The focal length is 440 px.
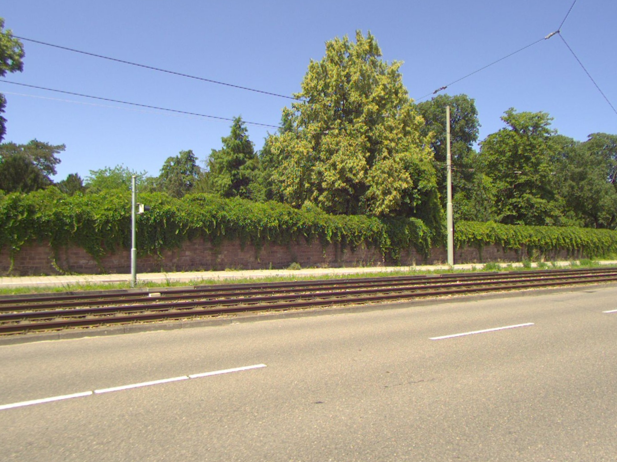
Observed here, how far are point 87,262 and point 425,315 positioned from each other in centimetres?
1466

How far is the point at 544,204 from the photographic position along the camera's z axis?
1663 inches

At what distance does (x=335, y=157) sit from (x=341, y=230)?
15.0 ft

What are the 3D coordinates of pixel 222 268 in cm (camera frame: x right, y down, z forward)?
(-405, 168, 2031)

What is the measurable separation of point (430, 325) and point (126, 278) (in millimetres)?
10191

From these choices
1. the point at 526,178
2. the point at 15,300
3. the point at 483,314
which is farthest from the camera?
the point at 526,178

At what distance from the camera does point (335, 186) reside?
28803 mm

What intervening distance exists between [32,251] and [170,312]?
36.4 ft

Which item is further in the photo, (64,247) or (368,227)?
(368,227)

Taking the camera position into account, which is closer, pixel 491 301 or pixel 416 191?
pixel 491 301

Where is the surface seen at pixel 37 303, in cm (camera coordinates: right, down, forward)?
(-658, 169, 1018)

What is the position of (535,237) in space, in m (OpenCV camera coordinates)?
(18.90, 0.49, 38.52)

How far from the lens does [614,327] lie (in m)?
8.11

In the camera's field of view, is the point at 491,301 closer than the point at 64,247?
Yes

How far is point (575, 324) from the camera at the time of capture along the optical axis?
328 inches

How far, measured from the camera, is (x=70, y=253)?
17535mm

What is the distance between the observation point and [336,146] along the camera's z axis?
28.5 metres

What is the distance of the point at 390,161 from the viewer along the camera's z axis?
89.7 feet

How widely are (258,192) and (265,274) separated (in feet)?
60.6

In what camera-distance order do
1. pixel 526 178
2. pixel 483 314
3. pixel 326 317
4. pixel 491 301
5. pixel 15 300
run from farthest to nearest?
pixel 526 178 → pixel 491 301 → pixel 15 300 → pixel 483 314 → pixel 326 317

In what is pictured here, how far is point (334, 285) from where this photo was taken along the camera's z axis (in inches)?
615

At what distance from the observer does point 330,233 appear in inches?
997

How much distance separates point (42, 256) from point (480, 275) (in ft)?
62.2
